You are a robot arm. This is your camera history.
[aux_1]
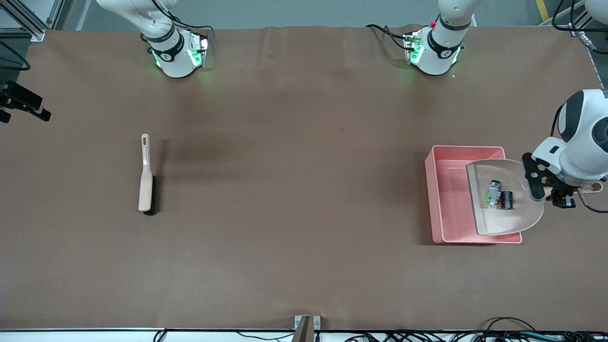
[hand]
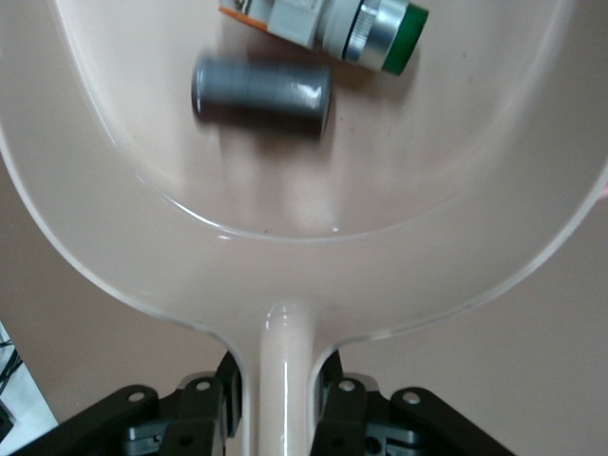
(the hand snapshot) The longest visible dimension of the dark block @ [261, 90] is 6.2 centimetres.
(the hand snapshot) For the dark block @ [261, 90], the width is 2.9 centimetres.
